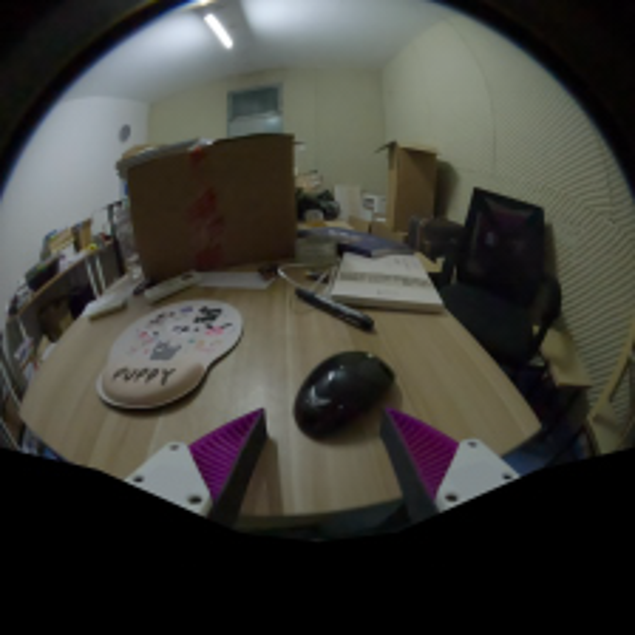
**Question:** Is the dark mouse's width under 10 cm?
**Answer:** Yes

**Question:** Depth to the dark mouse, please. Reply in plain English.
**Answer:** 20.0 cm or so.

